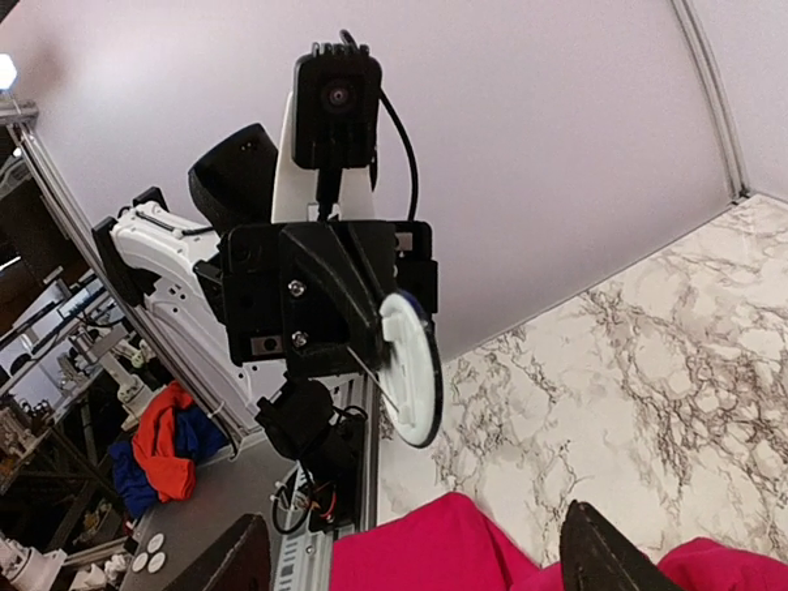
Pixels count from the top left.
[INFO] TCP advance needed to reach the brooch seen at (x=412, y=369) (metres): 0.033
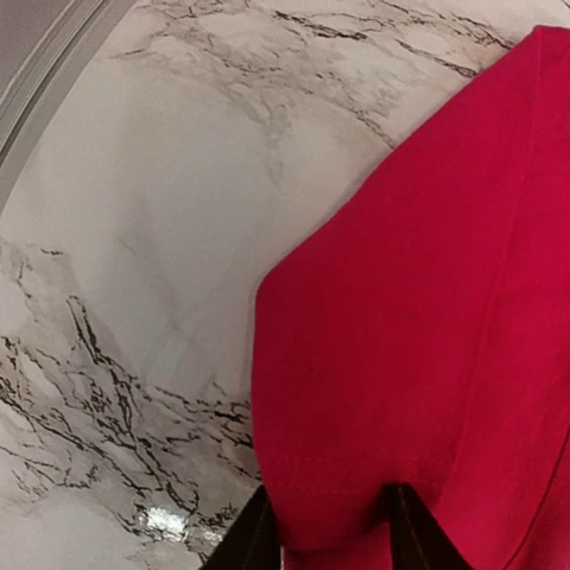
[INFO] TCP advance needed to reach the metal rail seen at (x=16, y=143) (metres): 0.048
